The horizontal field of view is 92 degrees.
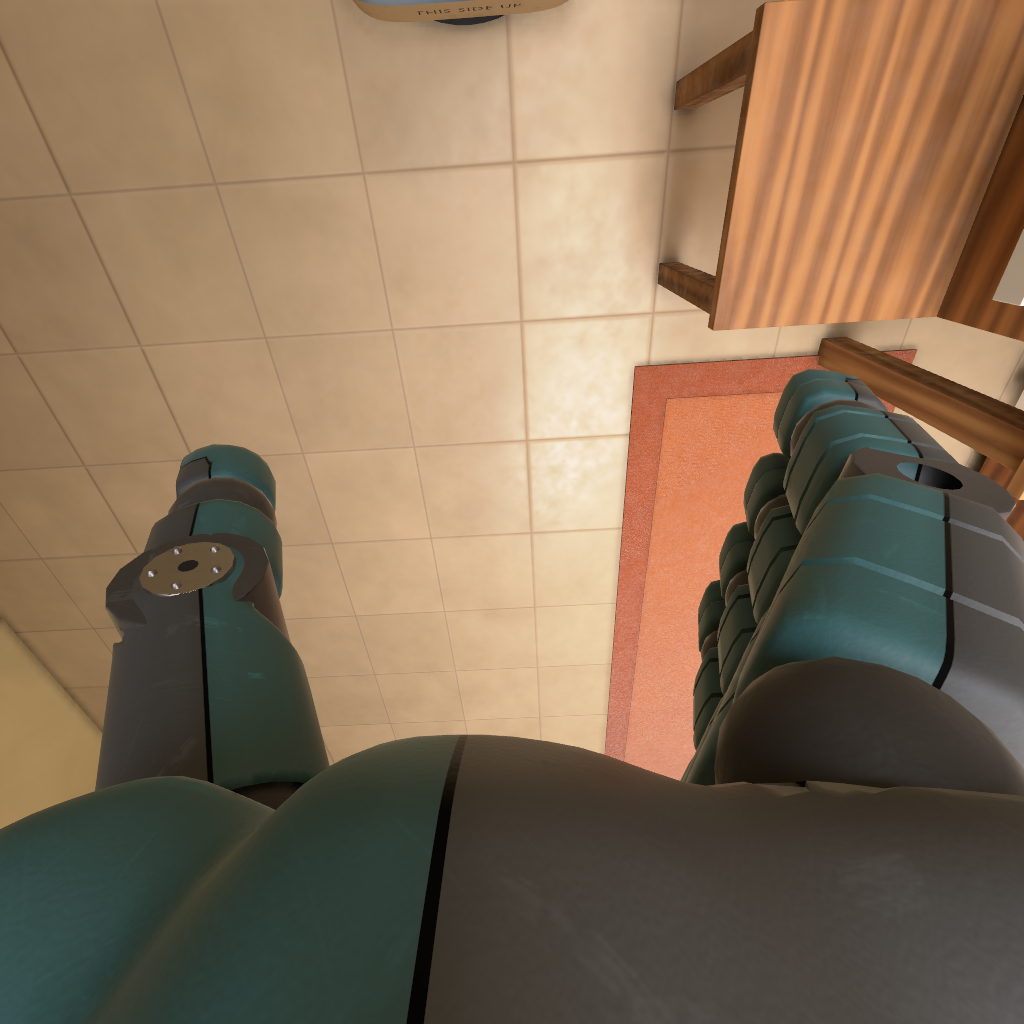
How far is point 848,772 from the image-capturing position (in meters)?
0.042

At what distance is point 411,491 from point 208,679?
158.9 cm

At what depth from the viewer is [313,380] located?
4.713ft

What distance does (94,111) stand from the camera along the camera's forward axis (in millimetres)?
1099

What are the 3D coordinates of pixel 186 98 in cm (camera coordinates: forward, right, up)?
(108.8, -72.6, 92.2)

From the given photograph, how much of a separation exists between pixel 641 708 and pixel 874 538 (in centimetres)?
244.7

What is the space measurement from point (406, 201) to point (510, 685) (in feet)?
6.106

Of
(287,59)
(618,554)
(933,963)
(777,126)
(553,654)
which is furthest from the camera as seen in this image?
(553,654)

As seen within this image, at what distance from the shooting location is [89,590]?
1875mm

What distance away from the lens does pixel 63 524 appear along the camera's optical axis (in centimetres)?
170.8

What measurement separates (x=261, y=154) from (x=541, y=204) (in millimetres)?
667

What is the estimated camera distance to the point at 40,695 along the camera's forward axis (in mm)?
2086

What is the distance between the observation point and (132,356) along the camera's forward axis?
1.395 meters

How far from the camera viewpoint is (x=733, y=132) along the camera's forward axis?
1.128 meters

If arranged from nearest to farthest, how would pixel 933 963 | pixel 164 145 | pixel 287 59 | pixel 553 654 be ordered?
1. pixel 933 963
2. pixel 287 59
3. pixel 164 145
4. pixel 553 654

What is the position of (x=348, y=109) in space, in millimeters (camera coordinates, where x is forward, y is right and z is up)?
(1100, -369, 908)

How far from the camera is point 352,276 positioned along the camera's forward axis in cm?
128.6

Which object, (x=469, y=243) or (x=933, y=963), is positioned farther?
(x=469, y=243)

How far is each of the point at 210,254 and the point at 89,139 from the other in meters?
0.309

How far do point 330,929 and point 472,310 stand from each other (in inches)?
56.43

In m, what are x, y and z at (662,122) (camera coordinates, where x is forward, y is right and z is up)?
(1.117, 0.345, 0.892)

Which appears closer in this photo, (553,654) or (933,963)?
(933,963)

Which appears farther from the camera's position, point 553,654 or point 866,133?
point 553,654
